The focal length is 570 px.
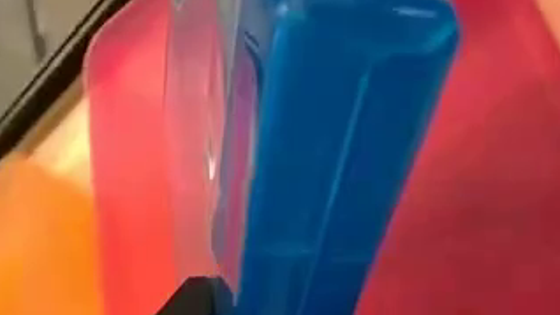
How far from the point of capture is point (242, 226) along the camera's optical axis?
0.06 metres

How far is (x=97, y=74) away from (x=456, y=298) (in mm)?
206

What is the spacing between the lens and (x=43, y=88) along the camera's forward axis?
42.5 cm

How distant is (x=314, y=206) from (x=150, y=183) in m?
0.24

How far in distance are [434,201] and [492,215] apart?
0.076ft

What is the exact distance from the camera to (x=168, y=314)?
0.08 m

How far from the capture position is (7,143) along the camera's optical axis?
0.45 metres

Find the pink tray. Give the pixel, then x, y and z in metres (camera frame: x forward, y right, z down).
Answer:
[520, 233], at (0.218, 0.086, 0.028)

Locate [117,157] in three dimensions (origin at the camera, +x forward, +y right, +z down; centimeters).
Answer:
(28.9, -8.4, 0.0)

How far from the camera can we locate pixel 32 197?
388 millimetres

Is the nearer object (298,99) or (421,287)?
(298,99)

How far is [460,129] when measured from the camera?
24.4cm

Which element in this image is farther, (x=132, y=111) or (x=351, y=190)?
(x=132, y=111)

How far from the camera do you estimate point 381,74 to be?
52 mm

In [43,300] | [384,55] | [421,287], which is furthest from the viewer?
[43,300]

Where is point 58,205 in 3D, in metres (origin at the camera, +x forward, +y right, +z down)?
(0.371, -0.149, 0.032)

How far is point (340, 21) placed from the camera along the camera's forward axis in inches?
1.93
